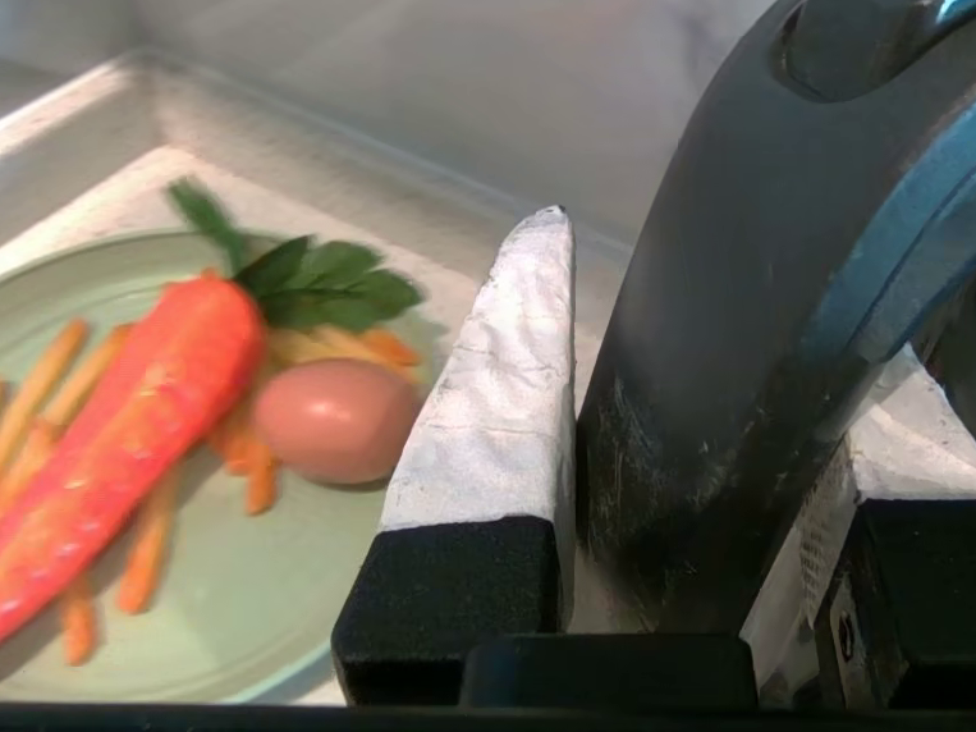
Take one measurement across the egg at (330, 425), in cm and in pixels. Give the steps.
Physical size ≈ 4.6 cm
Edges: (318, 483), (346, 358)
Apparent size = √((346 − 318)² + (483 − 358)²) = 128 px
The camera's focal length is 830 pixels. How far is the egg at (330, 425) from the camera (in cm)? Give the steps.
Distance = focal length × physical size ÷ apparent size = 830 × 4.6 ÷ 128 = 29.8 cm
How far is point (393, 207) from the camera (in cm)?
37.7
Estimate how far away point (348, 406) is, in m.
0.29
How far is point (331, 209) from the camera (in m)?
0.40
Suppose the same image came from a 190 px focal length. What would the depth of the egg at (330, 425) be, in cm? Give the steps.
Distance = focal length × physical size ÷ apparent size = 190 × 4.6 ÷ 128 = 6.8 cm
